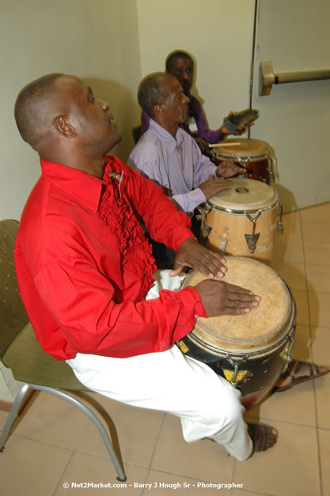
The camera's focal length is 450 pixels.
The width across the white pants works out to 0.4 m.
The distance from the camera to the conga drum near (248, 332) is 1.2 m.
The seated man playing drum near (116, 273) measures 0.5 m across.
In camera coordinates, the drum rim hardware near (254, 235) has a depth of 1.7 m.
